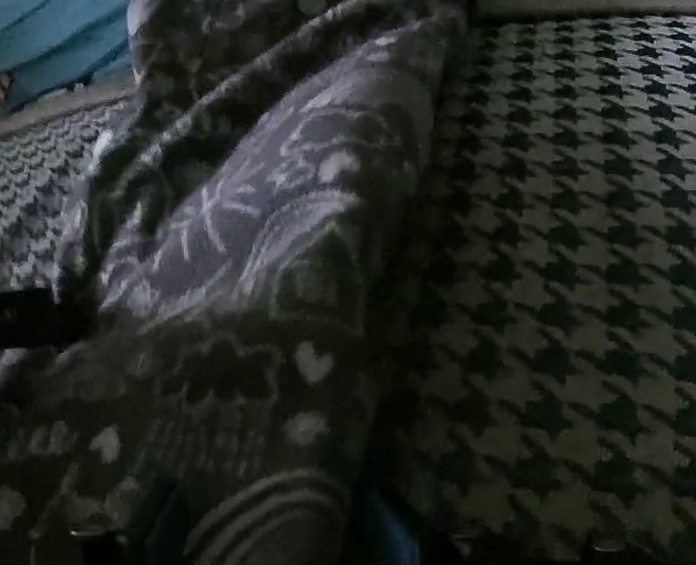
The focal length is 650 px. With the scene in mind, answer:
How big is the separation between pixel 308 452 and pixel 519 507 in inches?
2.54

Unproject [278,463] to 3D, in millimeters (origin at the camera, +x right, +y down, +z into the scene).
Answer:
(-17, 45, 158)

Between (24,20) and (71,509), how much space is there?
56.9 centimetres

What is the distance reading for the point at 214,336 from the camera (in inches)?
7.14

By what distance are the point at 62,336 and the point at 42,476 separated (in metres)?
0.063

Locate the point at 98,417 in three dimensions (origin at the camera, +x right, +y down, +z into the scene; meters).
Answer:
(-0.071, 0.038, 0.174)

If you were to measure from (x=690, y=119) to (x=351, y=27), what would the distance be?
0.177 meters

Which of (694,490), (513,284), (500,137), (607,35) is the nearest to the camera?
(694,490)

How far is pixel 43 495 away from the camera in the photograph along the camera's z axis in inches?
6.27

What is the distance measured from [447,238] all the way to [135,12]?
23.0cm

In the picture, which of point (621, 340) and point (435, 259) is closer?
point (621, 340)

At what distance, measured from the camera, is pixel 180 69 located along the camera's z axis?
326 millimetres

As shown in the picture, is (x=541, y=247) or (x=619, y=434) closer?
(x=619, y=434)

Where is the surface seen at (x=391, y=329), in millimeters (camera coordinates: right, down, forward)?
(16, 17, 241)

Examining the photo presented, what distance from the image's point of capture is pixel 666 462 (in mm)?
171

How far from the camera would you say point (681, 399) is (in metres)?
0.185

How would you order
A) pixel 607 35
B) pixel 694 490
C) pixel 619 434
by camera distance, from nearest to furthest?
pixel 694 490 → pixel 619 434 → pixel 607 35

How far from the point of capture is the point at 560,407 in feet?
0.644

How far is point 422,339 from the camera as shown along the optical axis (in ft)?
0.766

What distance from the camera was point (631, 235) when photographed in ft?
0.797

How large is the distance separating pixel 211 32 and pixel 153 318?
204 mm

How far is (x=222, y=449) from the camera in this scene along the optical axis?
16.1 cm

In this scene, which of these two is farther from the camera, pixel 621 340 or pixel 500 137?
pixel 500 137
